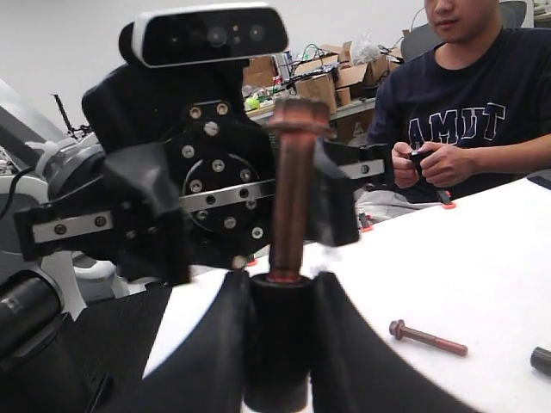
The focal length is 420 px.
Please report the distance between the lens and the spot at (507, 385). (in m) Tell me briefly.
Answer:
From the viewpoint of this photo, the spot at (507, 385) is 0.337 m away.
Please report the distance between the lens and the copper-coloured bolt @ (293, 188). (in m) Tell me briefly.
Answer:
From the viewpoint of this photo, the copper-coloured bolt @ (293, 188) is 0.098 m away.
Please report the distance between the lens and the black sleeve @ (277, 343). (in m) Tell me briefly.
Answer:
From the viewpoint of this photo, the black sleeve @ (277, 343) is 0.101 m away.
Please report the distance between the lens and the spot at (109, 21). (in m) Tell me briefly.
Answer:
From the viewpoint of this photo, the spot at (109, 21) is 2.498 m away.
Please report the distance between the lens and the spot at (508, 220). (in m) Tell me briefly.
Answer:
From the viewpoint of this photo, the spot at (508, 220) is 0.577 m away.
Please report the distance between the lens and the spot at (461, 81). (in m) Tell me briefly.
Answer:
From the viewpoint of this photo, the spot at (461, 81) is 0.895 m away.
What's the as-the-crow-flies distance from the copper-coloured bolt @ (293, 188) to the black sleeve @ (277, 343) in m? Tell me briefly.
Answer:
From the copper-coloured bolt @ (293, 188) to the black sleeve @ (277, 343) it is 0.037 m.
